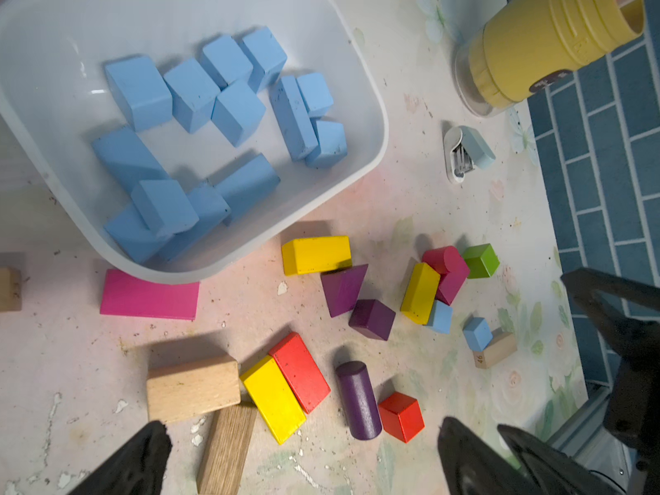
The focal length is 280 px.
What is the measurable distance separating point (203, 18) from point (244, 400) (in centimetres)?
28.0

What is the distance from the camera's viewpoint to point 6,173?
0.159 meters

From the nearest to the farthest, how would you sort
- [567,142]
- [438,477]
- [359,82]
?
[359,82] < [438,477] < [567,142]

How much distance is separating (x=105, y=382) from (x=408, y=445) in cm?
29.6

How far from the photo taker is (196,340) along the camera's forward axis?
0.669ft

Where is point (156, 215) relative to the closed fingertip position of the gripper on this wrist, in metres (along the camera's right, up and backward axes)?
(-0.101, 0.075, -0.075)

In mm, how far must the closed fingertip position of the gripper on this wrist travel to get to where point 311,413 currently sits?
178

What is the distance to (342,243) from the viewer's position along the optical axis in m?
0.258

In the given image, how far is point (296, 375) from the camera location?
0.229 meters

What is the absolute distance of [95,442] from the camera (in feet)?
0.529

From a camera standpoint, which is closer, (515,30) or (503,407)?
(515,30)

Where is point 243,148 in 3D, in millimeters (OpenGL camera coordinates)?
(-78, 82, -245)

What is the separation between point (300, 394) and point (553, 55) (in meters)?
0.443

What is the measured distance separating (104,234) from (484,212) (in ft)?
1.523

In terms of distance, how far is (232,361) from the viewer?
19.1 centimetres

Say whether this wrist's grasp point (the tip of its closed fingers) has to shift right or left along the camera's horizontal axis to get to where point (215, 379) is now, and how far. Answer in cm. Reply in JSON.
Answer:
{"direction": "left", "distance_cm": 7.1}

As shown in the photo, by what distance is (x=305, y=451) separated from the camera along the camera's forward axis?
0.780ft

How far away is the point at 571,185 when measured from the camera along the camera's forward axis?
582mm

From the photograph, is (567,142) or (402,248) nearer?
(402,248)

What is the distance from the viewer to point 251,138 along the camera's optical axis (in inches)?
9.84

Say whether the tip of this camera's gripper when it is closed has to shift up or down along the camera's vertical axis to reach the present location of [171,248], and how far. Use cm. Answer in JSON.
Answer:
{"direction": "up", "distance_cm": 5.5}

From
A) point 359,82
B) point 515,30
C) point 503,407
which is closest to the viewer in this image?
point 359,82

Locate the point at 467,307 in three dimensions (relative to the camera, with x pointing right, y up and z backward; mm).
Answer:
(182, -77, -388)

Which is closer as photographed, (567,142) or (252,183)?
(252,183)

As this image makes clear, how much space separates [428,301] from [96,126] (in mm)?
342

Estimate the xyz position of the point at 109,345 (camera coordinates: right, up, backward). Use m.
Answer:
(-0.153, -0.064, -0.174)

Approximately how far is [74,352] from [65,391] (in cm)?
2.3
